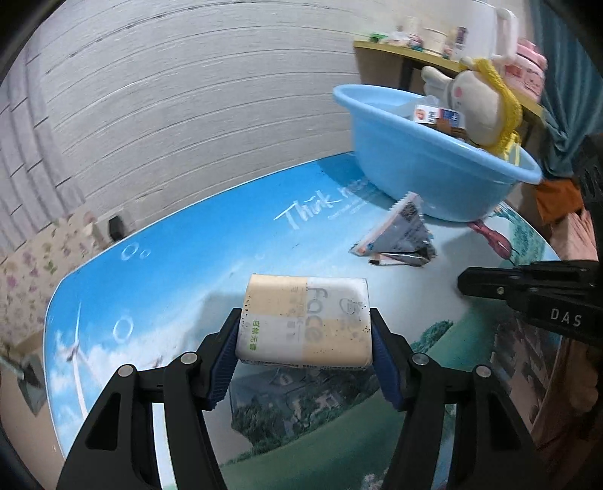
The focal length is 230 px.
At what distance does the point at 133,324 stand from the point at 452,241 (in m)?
0.288

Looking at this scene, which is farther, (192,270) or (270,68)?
(270,68)

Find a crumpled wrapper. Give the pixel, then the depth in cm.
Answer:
(400,234), 16.3 cm

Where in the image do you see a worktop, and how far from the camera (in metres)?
(181, 271), 0.166 metres

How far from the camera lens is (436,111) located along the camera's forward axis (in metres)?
0.163

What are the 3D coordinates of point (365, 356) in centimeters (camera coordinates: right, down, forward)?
(2.8, 4.8, 9.6)

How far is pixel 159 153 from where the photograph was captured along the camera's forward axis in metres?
0.482

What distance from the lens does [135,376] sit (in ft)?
0.190

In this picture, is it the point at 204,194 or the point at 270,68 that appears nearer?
the point at 270,68

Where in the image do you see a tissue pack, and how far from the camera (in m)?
(305, 320), 0.106 m

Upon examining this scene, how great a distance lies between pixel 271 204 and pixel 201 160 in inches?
19.10

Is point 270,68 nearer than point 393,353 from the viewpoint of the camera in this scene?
No

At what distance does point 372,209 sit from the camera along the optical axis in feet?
0.719

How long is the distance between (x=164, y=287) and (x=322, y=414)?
143 millimetres

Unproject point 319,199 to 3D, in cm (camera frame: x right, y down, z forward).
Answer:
(1.7, -5.1, 22.6)

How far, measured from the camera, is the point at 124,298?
0.146 metres

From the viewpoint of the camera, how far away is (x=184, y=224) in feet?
0.663

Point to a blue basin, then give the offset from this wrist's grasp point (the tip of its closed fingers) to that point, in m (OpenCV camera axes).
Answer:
(433, 177), offset (0.106, -0.094, 0.027)

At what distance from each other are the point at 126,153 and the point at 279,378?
619 millimetres

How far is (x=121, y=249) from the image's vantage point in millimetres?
180

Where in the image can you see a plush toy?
(479, 109)

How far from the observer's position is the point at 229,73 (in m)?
0.435
